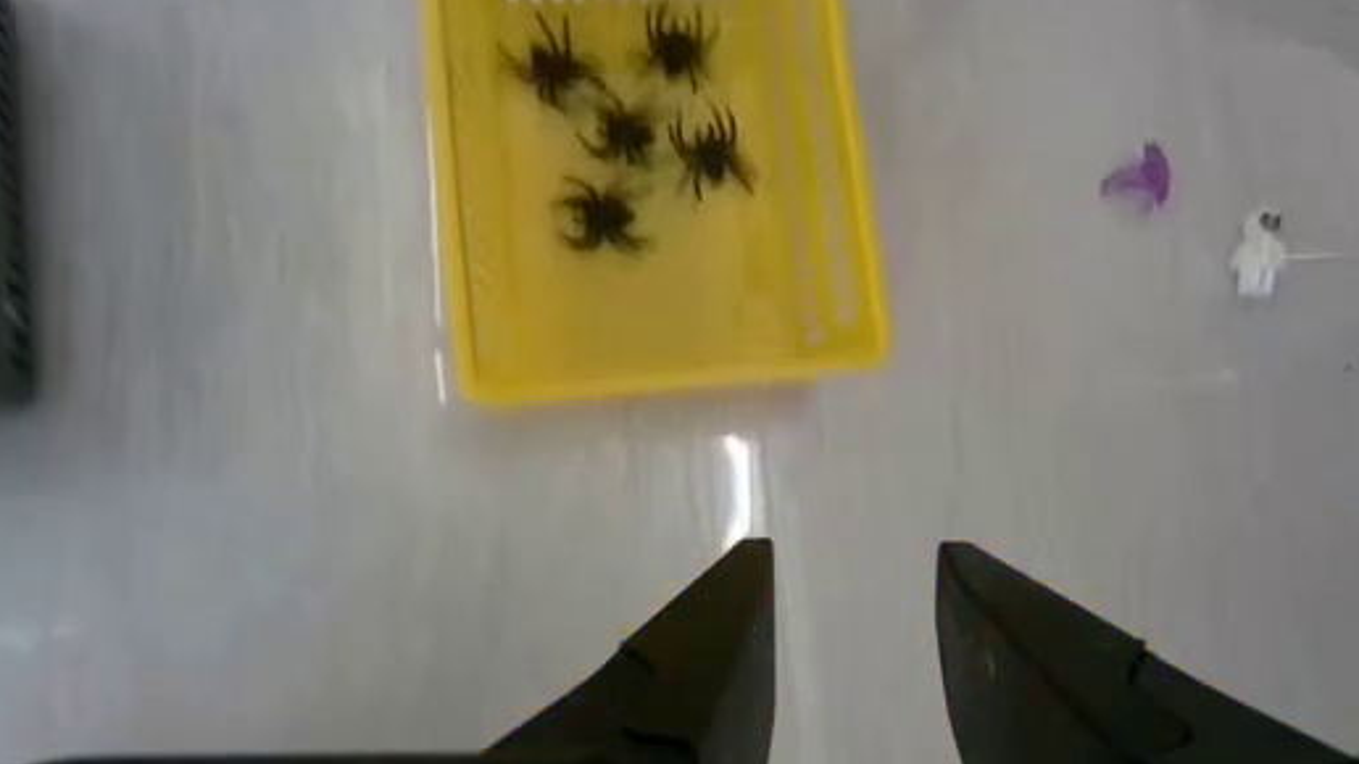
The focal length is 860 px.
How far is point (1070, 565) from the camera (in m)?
0.297
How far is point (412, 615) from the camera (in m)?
0.249
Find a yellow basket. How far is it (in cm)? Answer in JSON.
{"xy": [749, 301], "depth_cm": 27.9}
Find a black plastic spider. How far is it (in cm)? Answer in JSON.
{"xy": [712, 159], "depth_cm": 28.3}
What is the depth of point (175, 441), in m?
0.241
